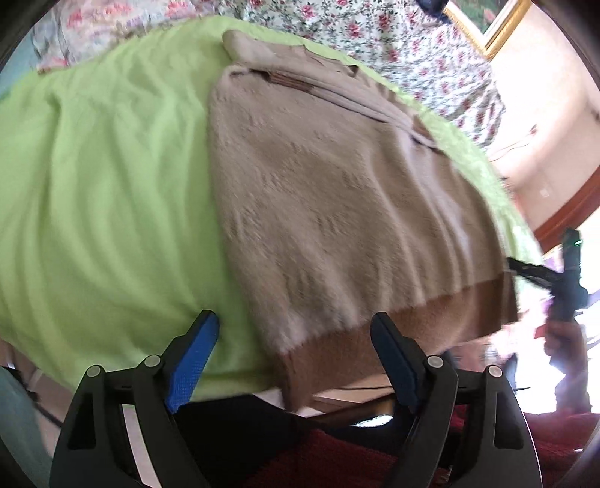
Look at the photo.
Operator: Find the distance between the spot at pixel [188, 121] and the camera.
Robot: roughly 0.156 m
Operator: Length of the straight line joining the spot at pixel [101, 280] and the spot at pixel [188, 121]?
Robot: roughly 0.141 m
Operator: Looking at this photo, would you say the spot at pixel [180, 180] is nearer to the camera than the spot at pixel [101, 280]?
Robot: no
